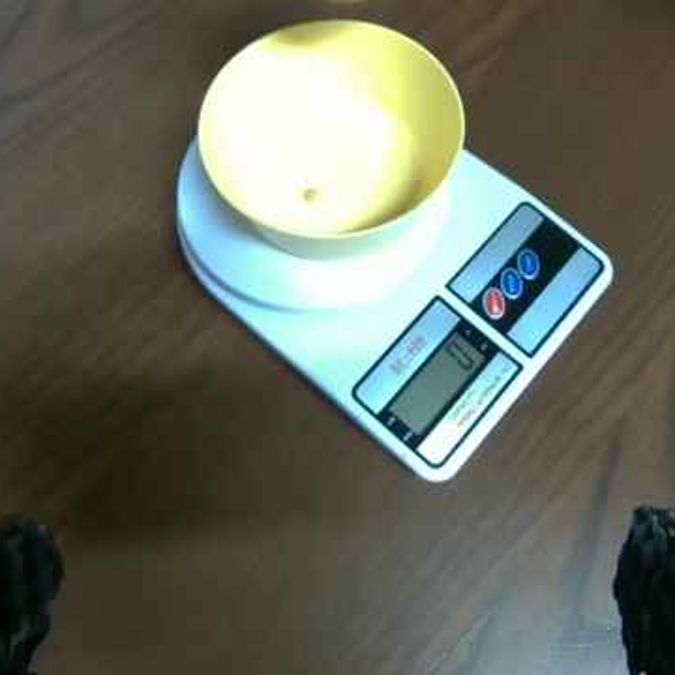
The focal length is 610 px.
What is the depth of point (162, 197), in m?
0.359
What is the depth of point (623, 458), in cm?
29.4
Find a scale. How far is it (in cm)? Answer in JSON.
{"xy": [422, 327], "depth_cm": 30.0}
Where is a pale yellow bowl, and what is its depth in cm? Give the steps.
Position in the image: (330, 113)
Opposite edges: (248, 215), (418, 45)
Span in pixels = √((418 - 248)² + (215 - 45)²) = 240 px
True span ≈ 11.3 cm
Distance = focal length · true span / span in pixels = 610 · 11.3 / 240 = 28.7 cm
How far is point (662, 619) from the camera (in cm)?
8.8
